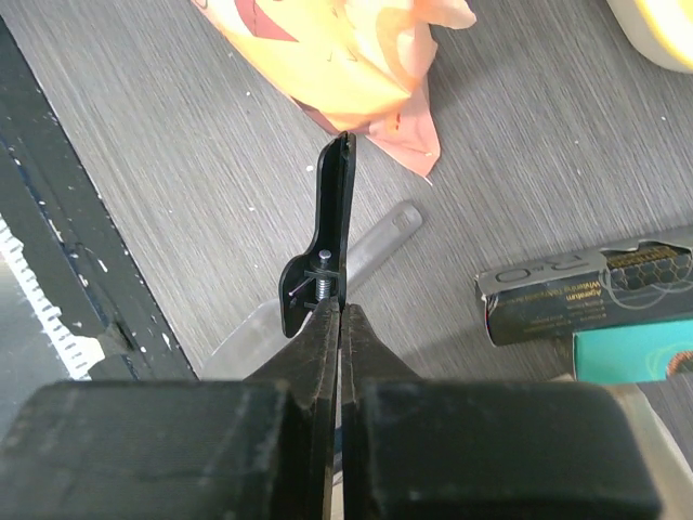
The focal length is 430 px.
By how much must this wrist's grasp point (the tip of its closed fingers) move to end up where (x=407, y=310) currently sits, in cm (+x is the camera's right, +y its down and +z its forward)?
(5.2, 2.4, 20.3)

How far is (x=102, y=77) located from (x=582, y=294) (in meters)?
0.43

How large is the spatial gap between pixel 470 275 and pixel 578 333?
88 millimetres

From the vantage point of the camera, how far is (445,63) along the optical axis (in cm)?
31.8

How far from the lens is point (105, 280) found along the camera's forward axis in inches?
15.89

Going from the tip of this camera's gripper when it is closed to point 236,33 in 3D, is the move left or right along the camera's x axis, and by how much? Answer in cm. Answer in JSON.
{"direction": "left", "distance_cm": 6.7}

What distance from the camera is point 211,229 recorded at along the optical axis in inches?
14.76

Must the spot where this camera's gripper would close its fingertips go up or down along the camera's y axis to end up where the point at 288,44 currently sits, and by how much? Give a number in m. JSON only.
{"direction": "up", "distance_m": 0.144}

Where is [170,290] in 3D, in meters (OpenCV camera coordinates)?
(-0.165, 0.029, 0.393)

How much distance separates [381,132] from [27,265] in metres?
0.37

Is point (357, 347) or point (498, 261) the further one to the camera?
point (498, 261)

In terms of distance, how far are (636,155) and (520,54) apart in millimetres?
111

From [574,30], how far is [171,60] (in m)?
0.32

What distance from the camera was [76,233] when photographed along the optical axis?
40.2cm

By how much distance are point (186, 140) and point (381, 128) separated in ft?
0.58

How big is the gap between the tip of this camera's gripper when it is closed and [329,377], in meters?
0.07

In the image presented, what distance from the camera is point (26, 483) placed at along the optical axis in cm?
3.0

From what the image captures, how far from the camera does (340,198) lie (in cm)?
14.2

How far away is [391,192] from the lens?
341mm

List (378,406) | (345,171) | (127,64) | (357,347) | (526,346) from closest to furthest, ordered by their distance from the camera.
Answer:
1. (378,406)
2. (357,347)
3. (345,171)
4. (526,346)
5. (127,64)

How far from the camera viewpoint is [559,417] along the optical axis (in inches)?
1.29

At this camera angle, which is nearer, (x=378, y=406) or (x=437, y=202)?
(x=378, y=406)

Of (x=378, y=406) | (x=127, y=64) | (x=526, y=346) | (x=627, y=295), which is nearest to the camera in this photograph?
(x=378, y=406)

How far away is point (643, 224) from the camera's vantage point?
1.014 feet

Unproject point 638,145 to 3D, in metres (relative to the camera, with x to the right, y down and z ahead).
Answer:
(0.209, -0.082, 0.302)

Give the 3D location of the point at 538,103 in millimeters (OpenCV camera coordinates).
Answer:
(141, -115, 311)

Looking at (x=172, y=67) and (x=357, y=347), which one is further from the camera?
(x=172, y=67)
